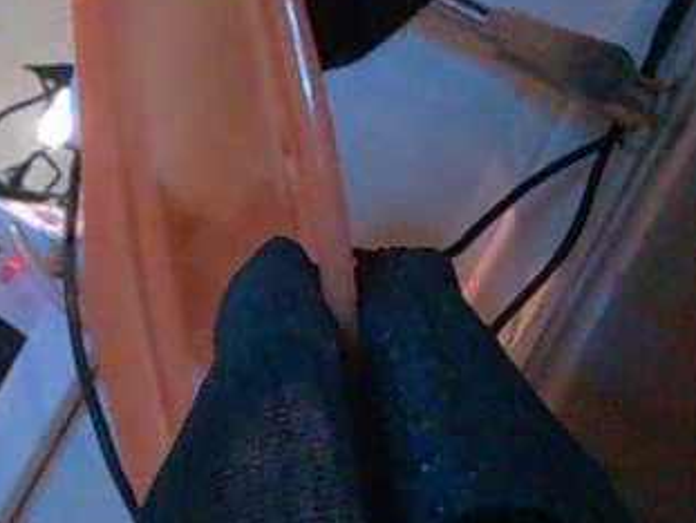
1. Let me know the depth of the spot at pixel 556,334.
I'd say 43.4 cm.
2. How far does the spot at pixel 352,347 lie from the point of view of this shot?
Depth: 8.3 cm.
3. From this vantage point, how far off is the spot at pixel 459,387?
Estimated at 6.9 cm.
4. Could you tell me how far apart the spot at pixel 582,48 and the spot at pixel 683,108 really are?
5.6 cm or so.
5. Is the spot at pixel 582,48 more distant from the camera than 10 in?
yep
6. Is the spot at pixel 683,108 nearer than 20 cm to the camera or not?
nope
